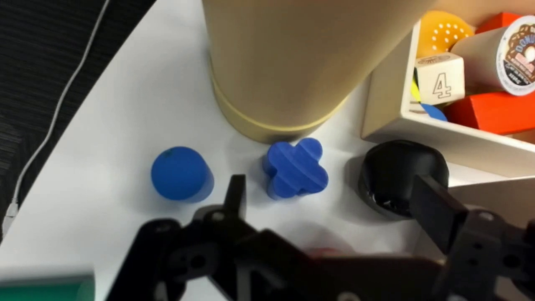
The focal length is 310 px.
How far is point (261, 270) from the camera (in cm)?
8.5
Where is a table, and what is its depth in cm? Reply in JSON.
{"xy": [134, 117], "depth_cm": 23.0}
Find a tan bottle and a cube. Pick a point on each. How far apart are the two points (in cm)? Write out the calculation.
Tan bottle: at (289, 63), depth: about 11.2 cm
Cube: at (440, 80), depth: about 22.0 cm
Offset across the image: about 11.7 cm
Depth offset = 22.0 - 11.2 = 10.8 cm
Straight-line distance = sqrt(offset across the image^2 + depth offset^2) = sqrt(11.7^2 + 10.8^2) = 15.9 cm
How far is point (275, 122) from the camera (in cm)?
18.1
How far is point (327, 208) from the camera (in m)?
0.234
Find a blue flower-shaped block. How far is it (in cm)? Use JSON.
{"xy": [298, 168], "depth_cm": 19.5}
